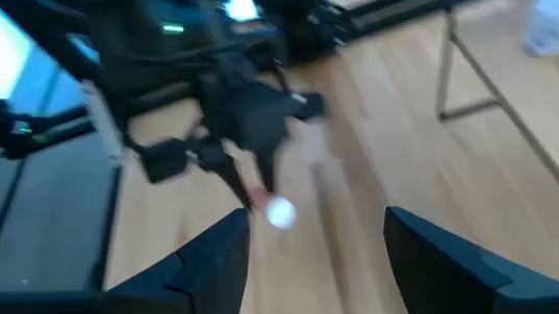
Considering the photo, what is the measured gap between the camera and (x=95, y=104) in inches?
23.08

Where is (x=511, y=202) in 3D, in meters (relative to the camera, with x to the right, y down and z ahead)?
(0.258, 0.051, 0.365)

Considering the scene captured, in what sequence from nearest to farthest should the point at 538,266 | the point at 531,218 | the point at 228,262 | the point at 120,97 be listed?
the point at 228,262 → the point at 538,266 → the point at 531,218 → the point at 120,97

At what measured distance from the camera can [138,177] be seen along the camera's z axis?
56.8 cm

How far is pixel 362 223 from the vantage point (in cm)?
40.6

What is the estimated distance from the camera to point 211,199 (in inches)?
19.56

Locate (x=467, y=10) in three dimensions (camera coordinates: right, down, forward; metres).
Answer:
(0.305, -0.238, 0.541)

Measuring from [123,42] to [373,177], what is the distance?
1.060 feet

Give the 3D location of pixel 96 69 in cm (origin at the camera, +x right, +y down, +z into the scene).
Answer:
(-30.1, -14.4, 56.8)

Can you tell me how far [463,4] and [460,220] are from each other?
383 mm

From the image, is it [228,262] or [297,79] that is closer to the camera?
[228,262]

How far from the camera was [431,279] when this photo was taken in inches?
3.02

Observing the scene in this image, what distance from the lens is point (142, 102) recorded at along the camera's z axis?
0.645 metres

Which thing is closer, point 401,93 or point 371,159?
point 371,159

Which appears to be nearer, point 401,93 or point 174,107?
point 401,93

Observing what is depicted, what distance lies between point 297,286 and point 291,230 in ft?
0.228

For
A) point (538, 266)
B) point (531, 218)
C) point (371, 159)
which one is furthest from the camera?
point (371, 159)

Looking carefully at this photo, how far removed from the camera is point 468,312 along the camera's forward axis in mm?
64

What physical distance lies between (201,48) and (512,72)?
0.846 feet

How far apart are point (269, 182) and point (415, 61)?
13.26 inches

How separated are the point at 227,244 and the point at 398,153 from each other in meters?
0.402

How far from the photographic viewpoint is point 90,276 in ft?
1.605

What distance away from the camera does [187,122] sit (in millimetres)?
603
